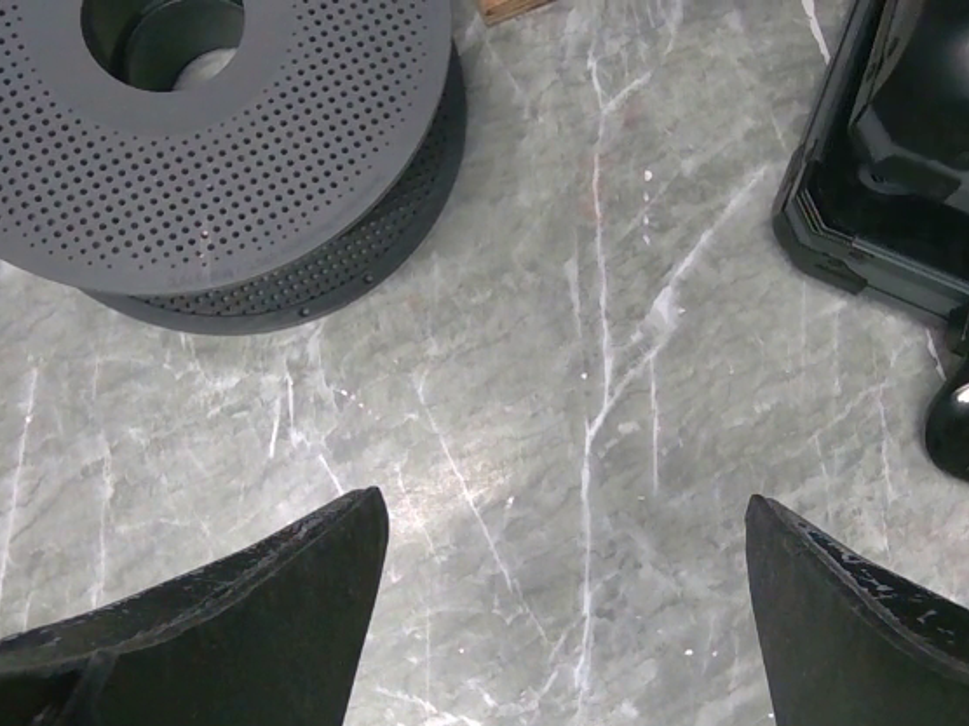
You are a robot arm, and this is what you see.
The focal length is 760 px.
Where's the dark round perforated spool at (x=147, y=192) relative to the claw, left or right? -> left
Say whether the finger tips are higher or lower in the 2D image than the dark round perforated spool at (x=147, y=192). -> lower
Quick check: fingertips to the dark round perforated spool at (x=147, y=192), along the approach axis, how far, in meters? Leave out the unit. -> 0.139
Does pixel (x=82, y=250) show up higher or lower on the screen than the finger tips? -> higher
